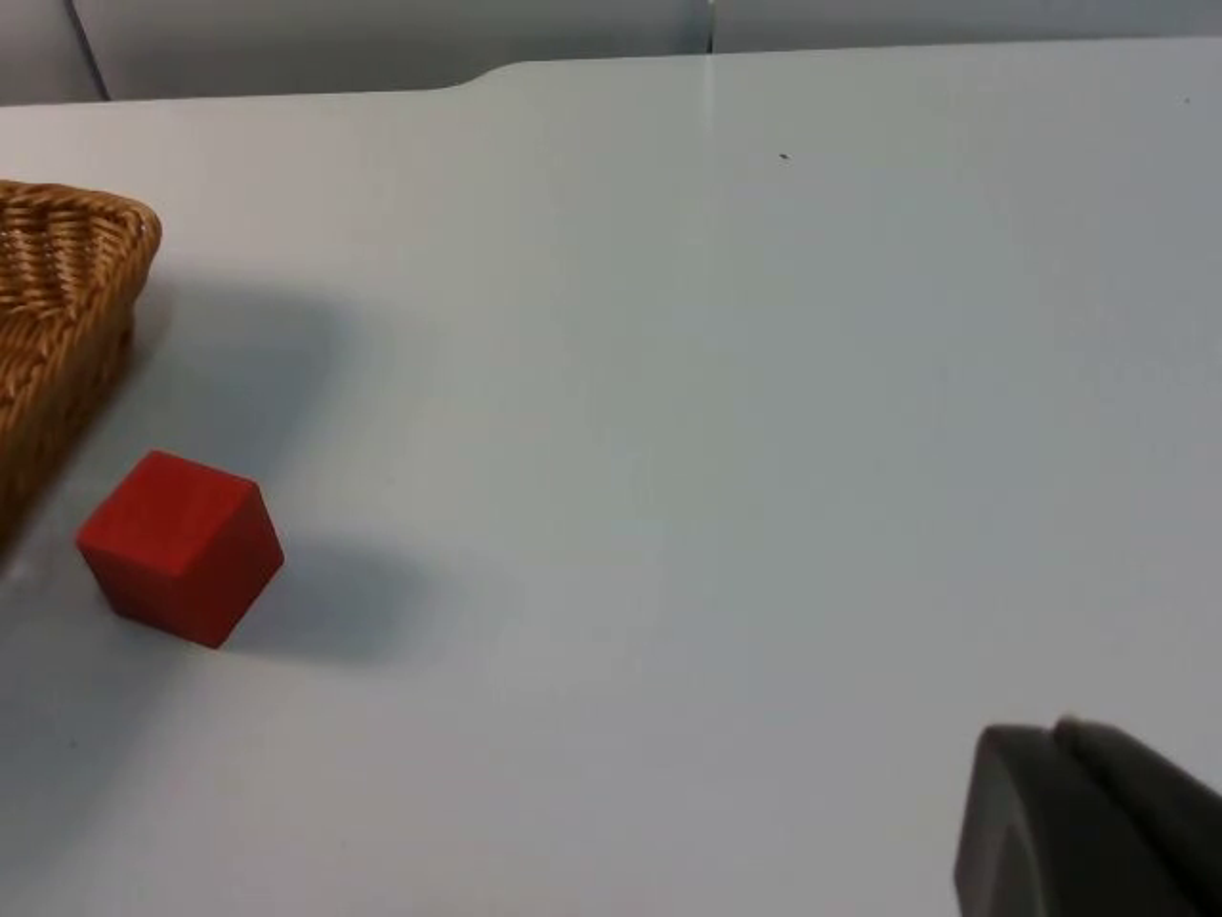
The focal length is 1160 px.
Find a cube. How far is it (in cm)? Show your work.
Location: (180, 545)
Endpoints: (112, 493), (254, 599)
Size in pixels = √((254 - 112)² + (599 - 493)²) = 177 px
True size ≈ 6.7 cm
Depth = focal length × true size / size in pixels = 1160 × 6.7 / 177 = 43.9 cm
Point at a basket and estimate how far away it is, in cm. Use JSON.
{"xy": [79, 249], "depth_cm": 57.6}
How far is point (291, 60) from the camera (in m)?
0.793
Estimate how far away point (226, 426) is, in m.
0.545
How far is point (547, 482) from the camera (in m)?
0.516
